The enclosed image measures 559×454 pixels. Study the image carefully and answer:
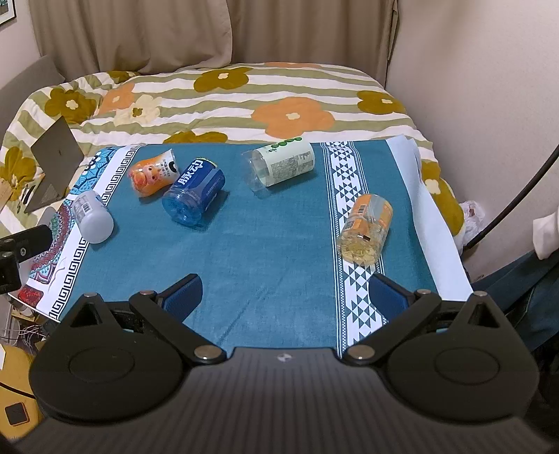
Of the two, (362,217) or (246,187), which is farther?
(246,187)

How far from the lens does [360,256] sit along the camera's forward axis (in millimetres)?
321

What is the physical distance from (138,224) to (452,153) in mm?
1024

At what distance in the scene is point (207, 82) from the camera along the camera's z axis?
1.043 metres

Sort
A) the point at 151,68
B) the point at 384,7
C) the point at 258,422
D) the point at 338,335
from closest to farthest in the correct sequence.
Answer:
the point at 258,422 → the point at 338,335 → the point at 384,7 → the point at 151,68

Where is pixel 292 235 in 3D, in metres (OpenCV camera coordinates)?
(0.012, 0.026, 0.367)

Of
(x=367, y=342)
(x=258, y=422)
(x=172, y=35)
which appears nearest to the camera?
(x=258, y=422)

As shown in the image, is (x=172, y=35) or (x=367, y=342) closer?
(x=367, y=342)

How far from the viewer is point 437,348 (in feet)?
0.169

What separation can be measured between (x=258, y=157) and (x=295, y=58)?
124.7 cm

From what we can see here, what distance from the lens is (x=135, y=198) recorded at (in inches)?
15.91

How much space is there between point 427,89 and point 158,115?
45.59 inches

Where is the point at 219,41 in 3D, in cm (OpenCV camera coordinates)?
(-33.2, -90.6, 109.8)

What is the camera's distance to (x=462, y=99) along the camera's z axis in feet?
2.312

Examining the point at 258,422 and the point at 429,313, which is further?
the point at 429,313

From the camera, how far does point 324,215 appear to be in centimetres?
38.8

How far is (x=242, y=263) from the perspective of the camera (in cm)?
33.8

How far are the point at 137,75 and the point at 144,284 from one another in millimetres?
1563

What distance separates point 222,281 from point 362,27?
1504 mm

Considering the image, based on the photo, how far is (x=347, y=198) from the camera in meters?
0.410

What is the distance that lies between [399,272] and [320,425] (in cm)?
33.1

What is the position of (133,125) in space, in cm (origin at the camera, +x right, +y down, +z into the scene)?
(-60.7, -36.9, 88.6)

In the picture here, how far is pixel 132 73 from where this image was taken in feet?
4.140
